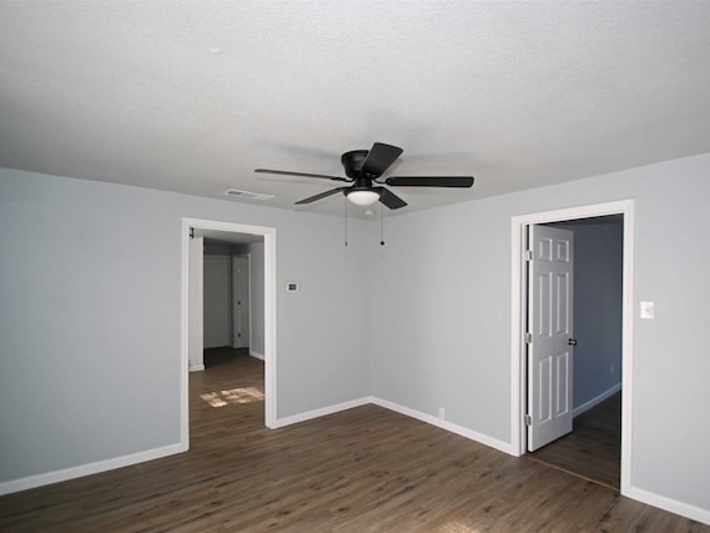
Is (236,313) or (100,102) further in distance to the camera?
(236,313)

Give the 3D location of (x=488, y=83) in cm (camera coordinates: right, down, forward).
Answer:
(57, -78, 170)

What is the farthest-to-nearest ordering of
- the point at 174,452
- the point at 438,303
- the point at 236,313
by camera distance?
the point at 236,313
the point at 438,303
the point at 174,452

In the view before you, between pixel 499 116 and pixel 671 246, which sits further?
pixel 671 246

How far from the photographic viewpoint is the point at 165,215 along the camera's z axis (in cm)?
377

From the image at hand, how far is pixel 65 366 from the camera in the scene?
10.8 feet

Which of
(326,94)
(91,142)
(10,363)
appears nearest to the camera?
(326,94)

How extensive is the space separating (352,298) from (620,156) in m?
3.31

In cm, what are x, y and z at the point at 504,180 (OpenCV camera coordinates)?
(124, -71, 330)

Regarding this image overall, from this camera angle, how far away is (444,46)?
1441 mm

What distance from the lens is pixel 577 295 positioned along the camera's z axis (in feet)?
16.0

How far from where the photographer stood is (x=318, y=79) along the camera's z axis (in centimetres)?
168

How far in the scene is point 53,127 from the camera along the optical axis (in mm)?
2239

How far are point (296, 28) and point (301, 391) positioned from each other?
160 inches

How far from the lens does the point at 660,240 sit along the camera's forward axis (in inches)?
112

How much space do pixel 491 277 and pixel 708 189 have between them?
177 cm

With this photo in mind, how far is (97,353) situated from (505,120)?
11.7 feet

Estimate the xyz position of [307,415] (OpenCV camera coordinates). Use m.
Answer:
(-0.55, 1.74, 4.72)

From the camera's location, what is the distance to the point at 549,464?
3.53m

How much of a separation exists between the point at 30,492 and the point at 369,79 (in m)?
3.81

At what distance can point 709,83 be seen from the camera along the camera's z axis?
1668mm

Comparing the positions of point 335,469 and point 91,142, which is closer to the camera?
point 91,142

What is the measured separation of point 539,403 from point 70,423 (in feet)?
13.5
